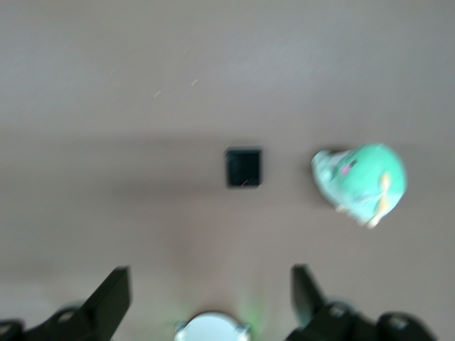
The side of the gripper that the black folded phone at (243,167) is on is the right.
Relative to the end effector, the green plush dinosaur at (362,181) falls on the right.
